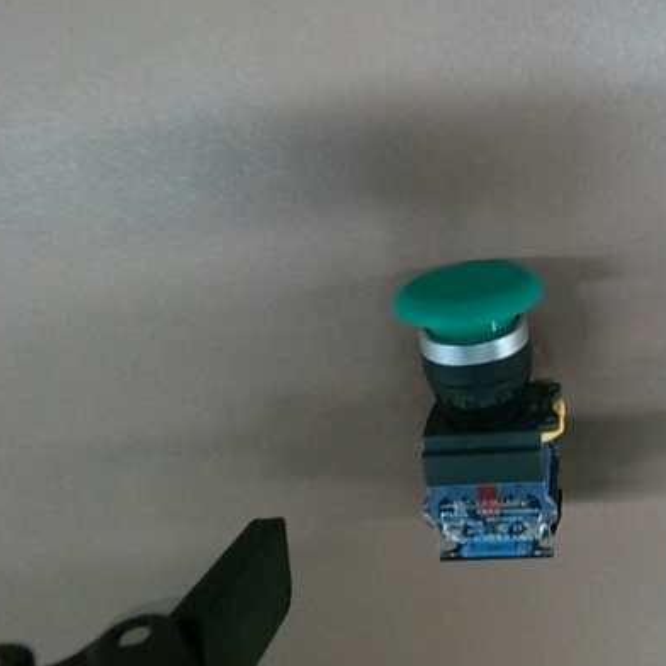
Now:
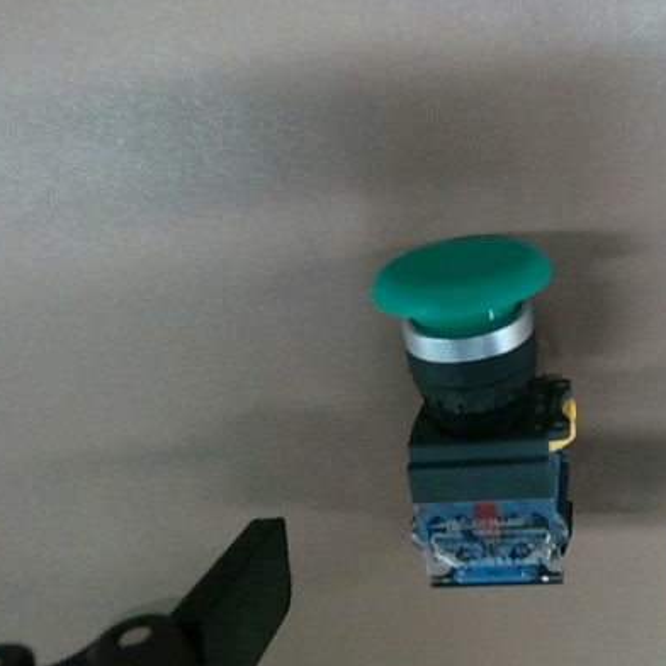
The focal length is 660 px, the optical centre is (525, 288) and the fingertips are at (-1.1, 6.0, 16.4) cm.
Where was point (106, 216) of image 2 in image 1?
[165, 241]
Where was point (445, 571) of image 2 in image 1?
[453, 547]
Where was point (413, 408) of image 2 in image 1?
[427, 404]
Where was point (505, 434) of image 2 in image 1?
[504, 427]
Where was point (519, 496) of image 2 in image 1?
[516, 480]
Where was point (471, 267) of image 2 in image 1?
[477, 286]
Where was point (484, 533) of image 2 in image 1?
[486, 512]
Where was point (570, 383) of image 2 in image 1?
[560, 385]
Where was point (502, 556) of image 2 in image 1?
[501, 533]
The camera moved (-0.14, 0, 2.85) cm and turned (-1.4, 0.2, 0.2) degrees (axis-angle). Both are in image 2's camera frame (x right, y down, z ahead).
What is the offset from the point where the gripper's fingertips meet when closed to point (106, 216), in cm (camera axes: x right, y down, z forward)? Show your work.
Same point in image 1: (165, 241)
Lens distortion: small
Without the rotation = (165, 241) rotated by (1.4, -0.2, -0.2) degrees = (161, 226)
Shift in x = 161 − 106 = 55 px
Pixels from centre = 161 − 525 = -364 px
Depth = (focal length × move right − pixels from centre × move ahead) ÷ shift = (660 × (-0.14) − (-364) × 2.85) ÷ 55 = (-92.4 − (-1037.4)) ÷ 55 = 945 ÷ 55 = 17.2 cm
Right of the camera ≈ -11.1 cm
Down from the camera ≈ -1.9 cm
From the fingertips = (right, down, depth) − fingertips = (-11.1, -1.9, 17.2) − (-1.1, 6.0, 16.4) = (-10.0, -7.9, 0.8) cm
Would closing now pinch that exact spot? no
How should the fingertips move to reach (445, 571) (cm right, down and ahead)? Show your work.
Same point in image 1: (453, 547)
Lens distortion: small
Without the rotation = (453, 547) rotated by (1.4, -0.2, -0.2) degrees = (452, 529)
Shift in y = 529 − 571 = -42 px
Pixels from centre = 529 − 288 = 241 px
Depth = (focal length × move down − pixels from centre × move ahead) ÷ shift = (660 × 0 − 241 × 2.85) ÷ (-42) = (0 − 686.85) ÷ (-42) = -686.85 ÷ (-42) = 16.4 cm
Right of the camera = (x − centre x) × depth ÷ focal length = (445 − 525) × 16.4 ÷ 660 = -2.0 cm
Down from the camera = (y − centre y) × depth ÷ focal length = (571 − 288) × 16.4 ÷ 660 = 7.0 cm
From the fingertips = (right, down, depth) − fingertips = (-2.0, 7.0, 16.4) − (-1.1, 6.0, 16.4) = (-0.9, 1.0, 0.0) cm
Would closing now pinch that exact spot? maybe
